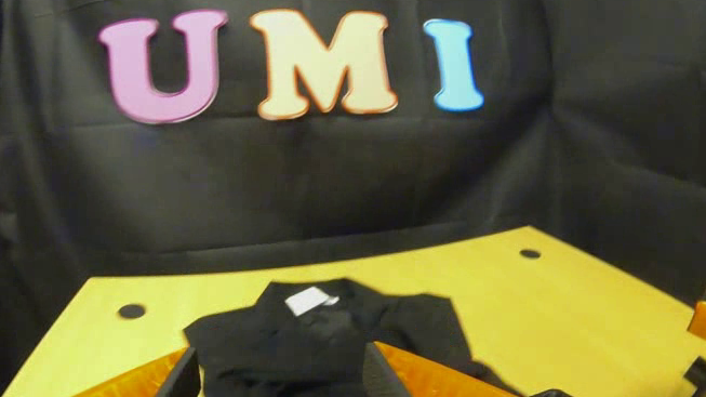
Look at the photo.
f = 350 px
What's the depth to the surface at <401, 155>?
It's about 84.0 centimetres away.
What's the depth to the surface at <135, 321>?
It's about 42.1 centimetres away.
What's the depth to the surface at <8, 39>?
It's about 42.5 centimetres away.
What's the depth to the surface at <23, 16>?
It's about 43.3 centimetres away.
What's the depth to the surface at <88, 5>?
It's about 51.2 centimetres away.
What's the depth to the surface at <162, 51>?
It's about 61.4 centimetres away.
